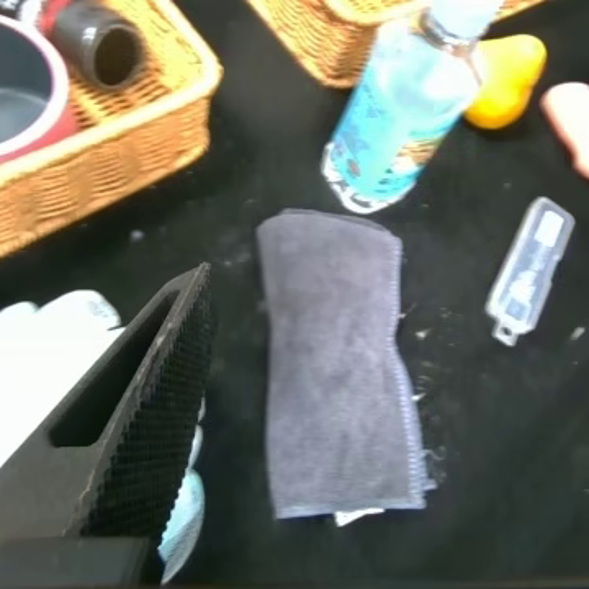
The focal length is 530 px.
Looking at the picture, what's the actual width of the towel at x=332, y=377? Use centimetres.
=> I'd estimate 7.9cm.
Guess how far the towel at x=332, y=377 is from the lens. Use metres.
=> 0.301m, roughly.
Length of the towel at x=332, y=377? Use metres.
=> around 0.176m
